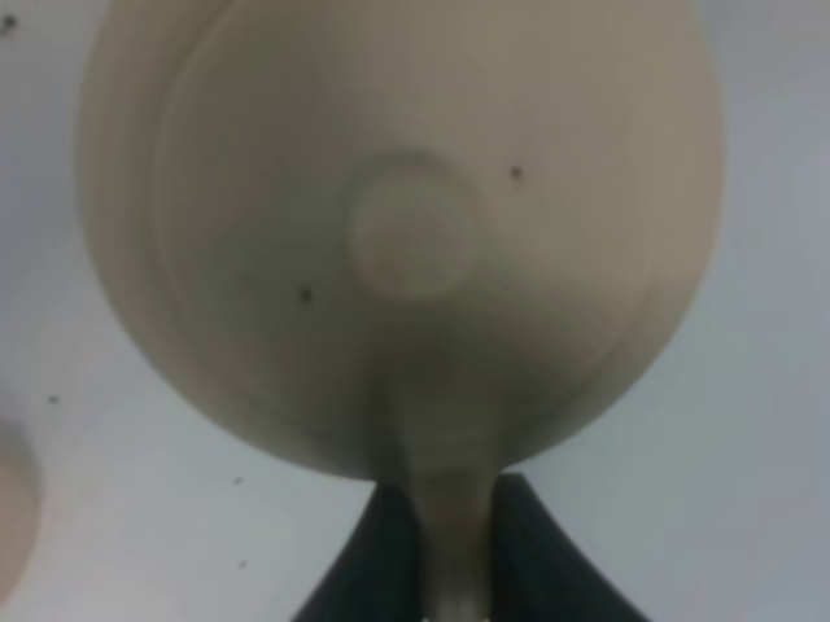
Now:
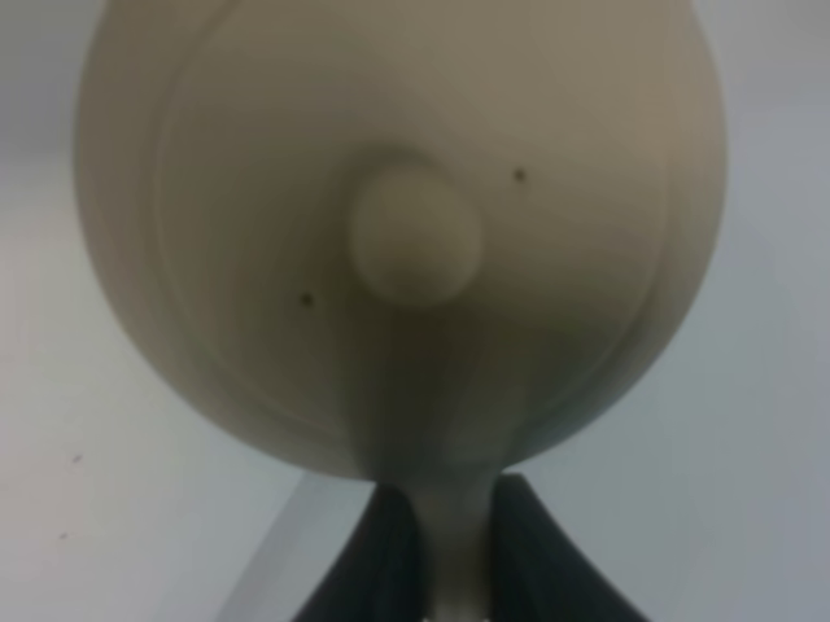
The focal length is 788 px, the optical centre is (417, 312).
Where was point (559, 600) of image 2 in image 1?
on the gripper
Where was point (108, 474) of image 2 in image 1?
[272, 510]
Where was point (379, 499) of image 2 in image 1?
on the gripper
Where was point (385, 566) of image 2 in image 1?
on the gripper
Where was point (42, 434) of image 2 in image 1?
[192, 465]
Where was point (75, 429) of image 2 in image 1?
[225, 460]
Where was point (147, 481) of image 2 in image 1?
[315, 518]
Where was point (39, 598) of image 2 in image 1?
out of view
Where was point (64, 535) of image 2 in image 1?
[244, 575]
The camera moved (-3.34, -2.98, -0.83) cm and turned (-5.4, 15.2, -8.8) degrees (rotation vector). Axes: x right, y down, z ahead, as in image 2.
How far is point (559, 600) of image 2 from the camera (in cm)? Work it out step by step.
Same point in image 1: it moves with the camera, so can't triangulate
Depth by eye ≈ 8.2 cm
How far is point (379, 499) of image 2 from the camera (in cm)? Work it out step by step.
Same point in image 1: it moves with the camera, so can't triangulate
Depth by eye ≈ 10.8 cm
